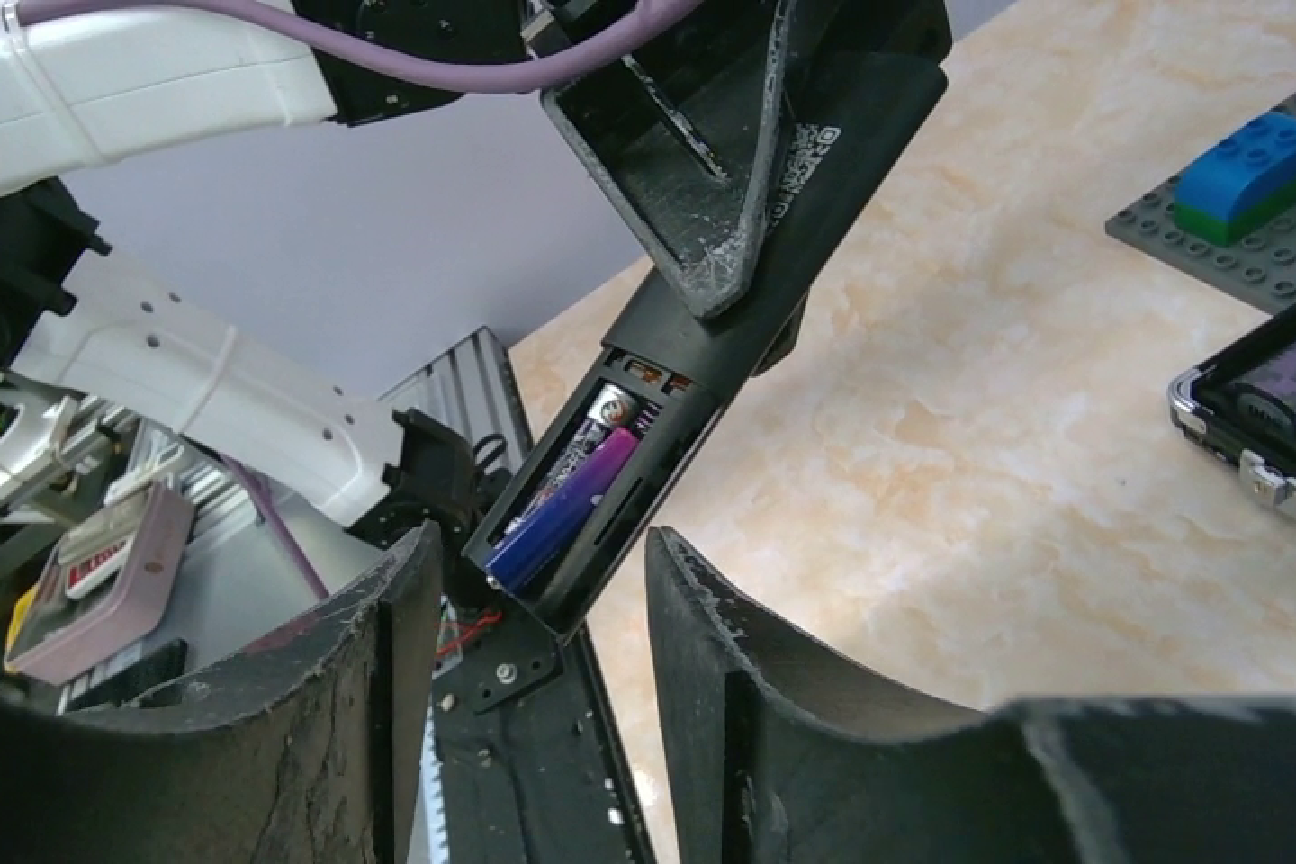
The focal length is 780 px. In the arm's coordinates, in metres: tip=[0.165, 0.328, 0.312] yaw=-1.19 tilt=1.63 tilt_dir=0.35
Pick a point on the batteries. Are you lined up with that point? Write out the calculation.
Batteries: at (571, 510)
Spot straight below the gripper: (588, 589)
Error right in the picture ≈ 0.001 m
Error up in the picture ≈ 0.016 m
Picture right, in the arm's axes = (cos(yaw), sin(yaw)) = (cos(-1.19), sin(-1.19)) = (0.372, -0.928)
Picture up, in the arm's axes = (-sin(yaw), cos(yaw)) = (0.928, 0.372)
Move = error right · picture right + error up · picture up = 0.001 · (0.372, -0.928) + 0.016 · (0.928, 0.372) = (0.015, 0.005) m
New position = tip + move = (0.165, 0.328) + (0.015, 0.005) = (0.180, 0.333) m
Distance to move = √(0.015² + 0.005²) = 0.016 m
Lined up (within 0.02 m)? 0.016 < 0.02, so yes
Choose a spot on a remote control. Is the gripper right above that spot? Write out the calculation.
Remote control: at (710, 332)
Spot straight below the gripper: (588, 589)
Error right in the picture ≈ 0.039 m
Error up in the picture ≈ 0.044 m
Picture right, in the arm's axes = (cos(yaw), sin(yaw)) = (cos(-1.19), sin(-1.19)) = (0.372, -0.928)
Picture up, in the arm's axes = (-sin(yaw), cos(yaw)) = (0.928, 0.372)
Move = error right · picture right + error up · picture up = 0.039 · (0.372, -0.928) + 0.044 · (0.928, 0.372) = (0.055, -0.020) m
New position = tip + move = (0.165, 0.328) + (0.055, -0.020) = (0.220, 0.308) m
Distance to move = √(0.055² + (-0.020)²) = 0.059 m
Lined up (within 0.02 m)? 0.059 ≥ 0.02, so no
